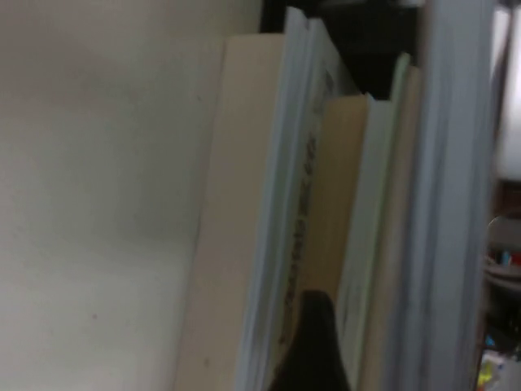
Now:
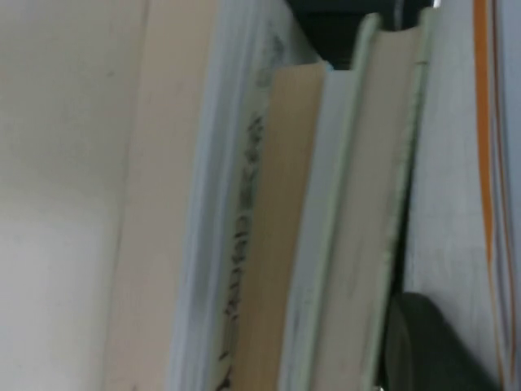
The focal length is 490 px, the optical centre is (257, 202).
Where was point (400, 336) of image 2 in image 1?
on the gripper
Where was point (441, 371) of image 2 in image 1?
on the gripper
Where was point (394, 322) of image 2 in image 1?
on the gripper
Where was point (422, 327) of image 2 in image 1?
on the gripper
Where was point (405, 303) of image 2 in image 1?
on the gripper
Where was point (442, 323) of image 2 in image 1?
on the gripper
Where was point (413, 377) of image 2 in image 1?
on the gripper
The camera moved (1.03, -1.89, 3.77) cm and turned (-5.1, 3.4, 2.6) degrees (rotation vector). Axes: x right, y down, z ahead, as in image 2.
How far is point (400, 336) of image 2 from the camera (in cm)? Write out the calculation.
In image 1: it moves with the camera, so can't triangulate
Depth ~ 9.8 cm
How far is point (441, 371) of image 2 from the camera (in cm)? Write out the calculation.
In image 1: it moves with the camera, so can't triangulate
Depth ~ 7.7 cm
